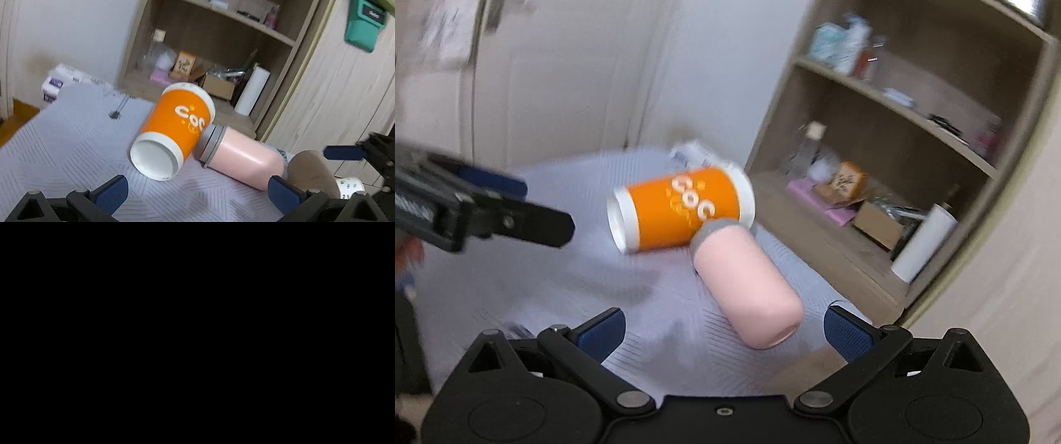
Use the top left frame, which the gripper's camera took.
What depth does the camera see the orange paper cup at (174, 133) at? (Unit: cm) 24.2 centimetres.
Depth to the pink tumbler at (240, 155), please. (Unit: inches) 11.3 inches.
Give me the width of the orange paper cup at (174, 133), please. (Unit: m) 0.068 metres.
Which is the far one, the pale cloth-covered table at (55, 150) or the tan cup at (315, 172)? The tan cup.
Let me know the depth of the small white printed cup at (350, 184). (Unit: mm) 313 millimetres.
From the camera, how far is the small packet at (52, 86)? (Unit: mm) 712 millimetres.
